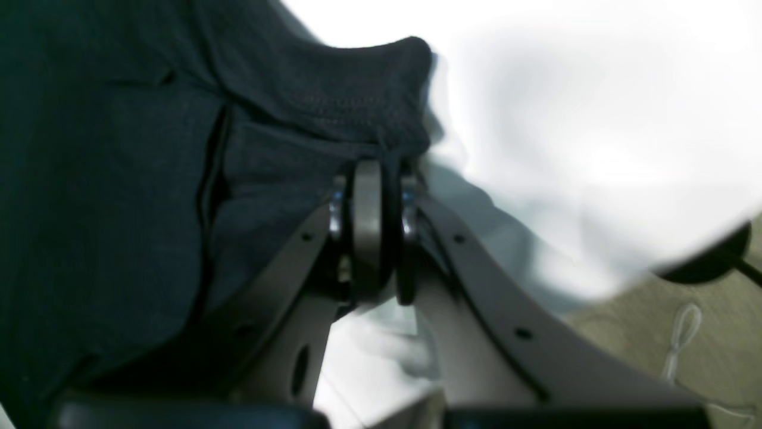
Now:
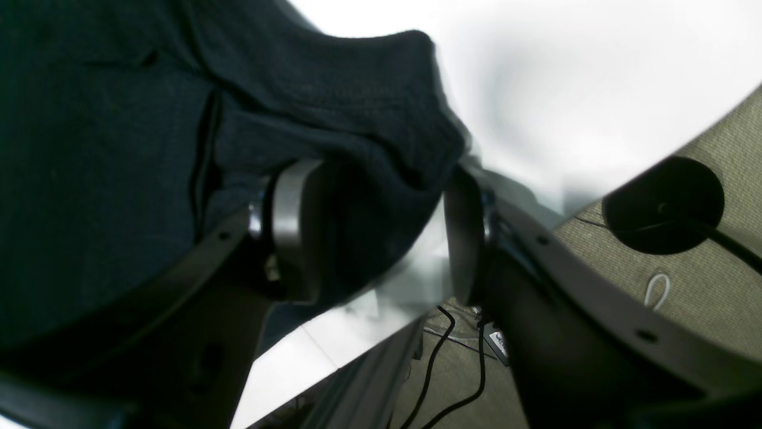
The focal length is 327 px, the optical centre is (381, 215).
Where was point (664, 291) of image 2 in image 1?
[695, 323]
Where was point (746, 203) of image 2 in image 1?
out of view
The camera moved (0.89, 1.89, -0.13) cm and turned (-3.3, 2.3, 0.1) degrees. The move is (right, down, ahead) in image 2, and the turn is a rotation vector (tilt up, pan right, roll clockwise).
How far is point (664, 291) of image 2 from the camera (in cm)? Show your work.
Match in image 1: (695, 323)
Lens distortion: small
Without the rotation = (695, 323) rotated by (3.3, -2.3, -0.1) degrees = (666, 299)
Shift in y = 299 - 291 = 8 px, too small to triangulate
Depth by eye ≈ 74.1 cm
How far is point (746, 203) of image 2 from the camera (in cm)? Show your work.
Match in image 1: out of view, so can't triangulate
Depth by eye ≈ 64.9 cm
